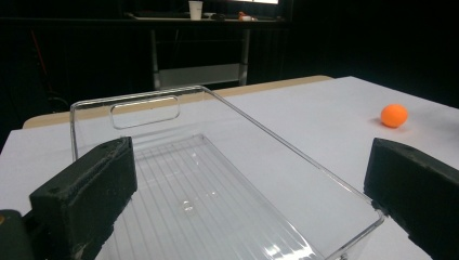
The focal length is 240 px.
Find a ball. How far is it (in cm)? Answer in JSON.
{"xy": [393, 115], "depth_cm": 40.7}
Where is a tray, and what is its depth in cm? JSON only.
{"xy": [217, 163], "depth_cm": 30.4}
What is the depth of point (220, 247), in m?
0.201
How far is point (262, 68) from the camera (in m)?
2.300
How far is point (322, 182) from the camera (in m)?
0.180
